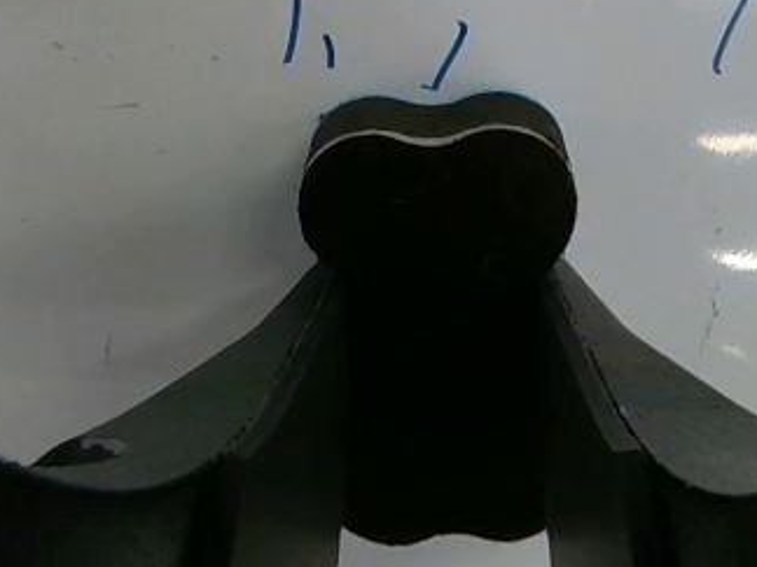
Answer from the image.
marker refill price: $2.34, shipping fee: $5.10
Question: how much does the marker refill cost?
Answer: $2.34

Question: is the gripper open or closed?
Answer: partly open, around a black object

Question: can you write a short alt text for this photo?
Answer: A dark, rounded object between two gripper fingers over a white surface with blue marks.

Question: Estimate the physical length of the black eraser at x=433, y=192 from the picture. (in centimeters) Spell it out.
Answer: Four centimetres

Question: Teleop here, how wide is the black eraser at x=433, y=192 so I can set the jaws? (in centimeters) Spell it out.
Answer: Three centimetres

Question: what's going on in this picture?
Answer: a gripper's two dark fingers are on either side of a black object with a wavy edge, above a shiny white surface with some blue pen strokes.

